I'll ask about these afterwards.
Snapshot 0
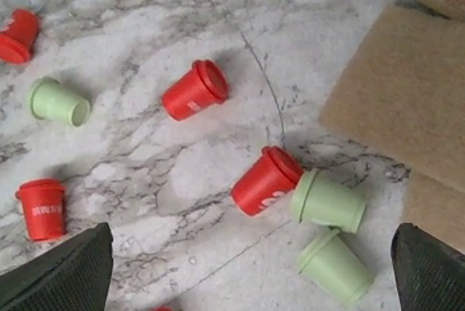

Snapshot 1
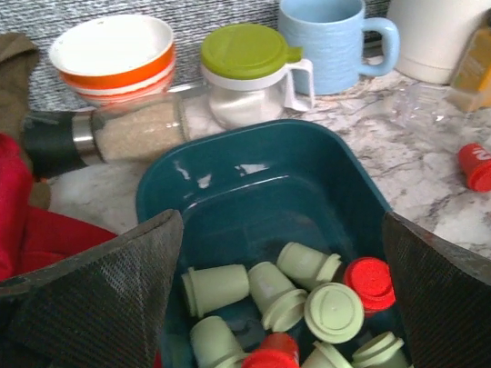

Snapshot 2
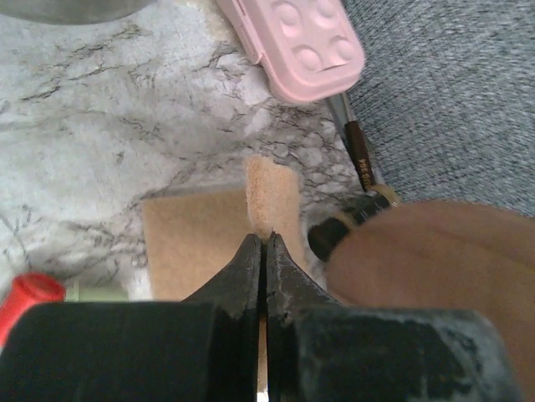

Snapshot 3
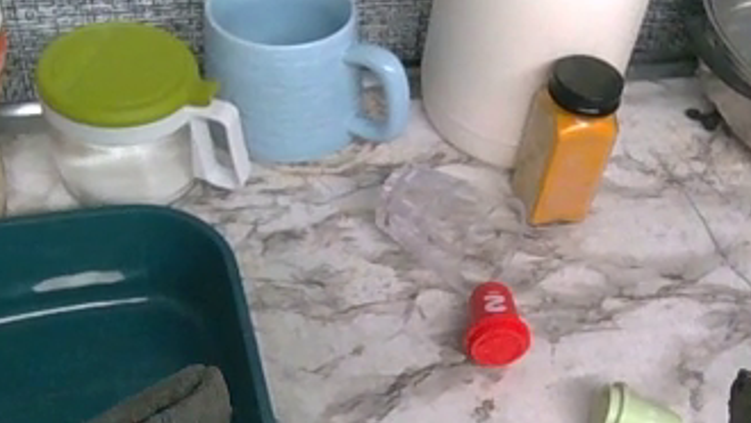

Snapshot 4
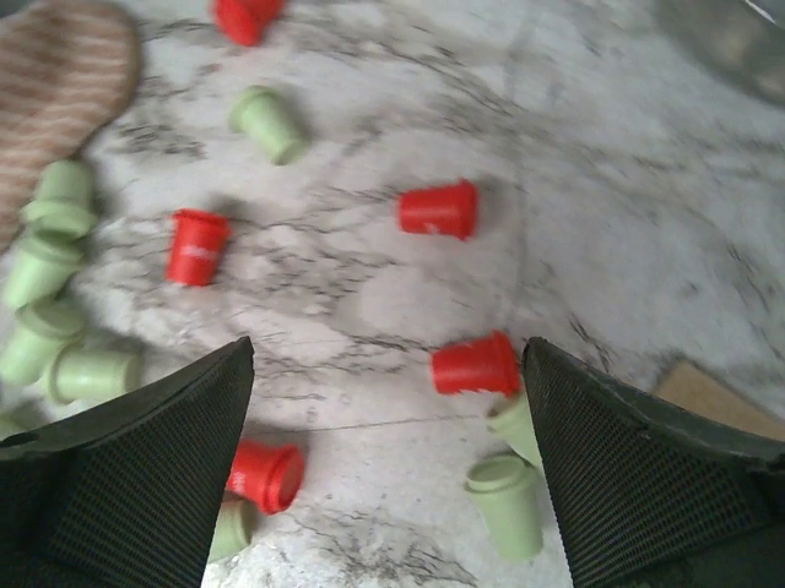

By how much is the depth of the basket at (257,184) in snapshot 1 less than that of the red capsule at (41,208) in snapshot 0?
64 millimetres.
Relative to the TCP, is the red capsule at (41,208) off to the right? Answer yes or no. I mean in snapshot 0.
No.
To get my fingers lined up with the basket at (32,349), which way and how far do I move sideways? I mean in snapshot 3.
Left: 224 millimetres.
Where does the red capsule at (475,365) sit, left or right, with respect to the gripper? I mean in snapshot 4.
Right.
